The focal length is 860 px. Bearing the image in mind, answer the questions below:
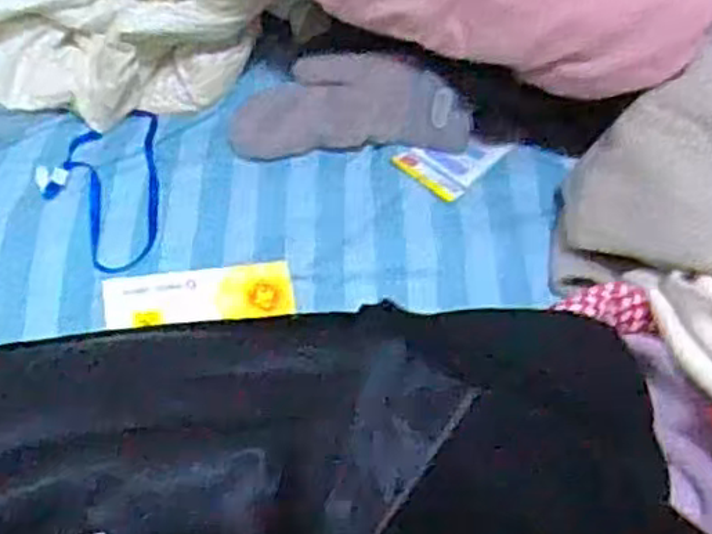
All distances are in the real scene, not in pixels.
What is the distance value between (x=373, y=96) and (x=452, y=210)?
12.3cm

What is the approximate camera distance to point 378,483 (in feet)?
1.63

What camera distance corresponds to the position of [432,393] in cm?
50.8

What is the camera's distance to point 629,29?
67.8cm

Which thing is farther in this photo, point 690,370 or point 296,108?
point 296,108

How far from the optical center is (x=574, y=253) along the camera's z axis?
0.72 metres

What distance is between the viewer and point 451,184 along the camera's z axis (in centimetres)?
78.4

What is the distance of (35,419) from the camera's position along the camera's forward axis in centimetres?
55.9

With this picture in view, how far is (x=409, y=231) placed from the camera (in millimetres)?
749

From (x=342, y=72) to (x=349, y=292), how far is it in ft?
0.64

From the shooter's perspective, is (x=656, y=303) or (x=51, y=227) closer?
(x=656, y=303)

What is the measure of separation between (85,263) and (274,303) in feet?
0.55

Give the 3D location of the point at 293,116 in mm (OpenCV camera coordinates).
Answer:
(-55, -131, 751)

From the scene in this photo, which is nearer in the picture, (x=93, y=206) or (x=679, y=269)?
(x=679, y=269)

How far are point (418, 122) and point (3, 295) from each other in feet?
1.27

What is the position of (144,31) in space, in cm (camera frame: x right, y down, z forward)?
(-18.5, -20.5, 74.8)

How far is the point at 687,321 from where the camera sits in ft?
1.96

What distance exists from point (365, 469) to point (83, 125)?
18.35 inches

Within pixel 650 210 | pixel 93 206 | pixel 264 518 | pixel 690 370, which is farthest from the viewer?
pixel 93 206

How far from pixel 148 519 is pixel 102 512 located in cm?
2.9

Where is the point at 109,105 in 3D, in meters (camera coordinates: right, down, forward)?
(-0.228, -0.149, 0.789)

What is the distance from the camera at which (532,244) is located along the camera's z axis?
0.77 meters

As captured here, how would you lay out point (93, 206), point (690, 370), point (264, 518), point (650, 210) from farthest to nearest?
1. point (93, 206)
2. point (650, 210)
3. point (690, 370)
4. point (264, 518)
